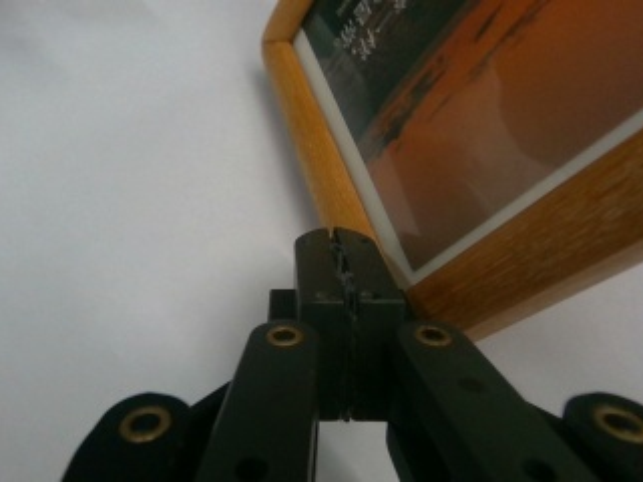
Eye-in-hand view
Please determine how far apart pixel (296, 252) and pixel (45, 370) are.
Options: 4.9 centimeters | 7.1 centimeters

7.1 centimeters

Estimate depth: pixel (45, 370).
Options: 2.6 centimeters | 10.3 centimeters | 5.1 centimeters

10.3 centimeters

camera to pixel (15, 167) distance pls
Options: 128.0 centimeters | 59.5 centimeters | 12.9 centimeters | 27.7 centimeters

12.9 centimeters

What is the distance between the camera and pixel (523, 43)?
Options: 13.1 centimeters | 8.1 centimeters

8.1 centimeters

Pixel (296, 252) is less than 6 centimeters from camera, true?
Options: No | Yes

No

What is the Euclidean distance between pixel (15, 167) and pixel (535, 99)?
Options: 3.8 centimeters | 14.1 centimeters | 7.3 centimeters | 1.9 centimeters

14.1 centimeters

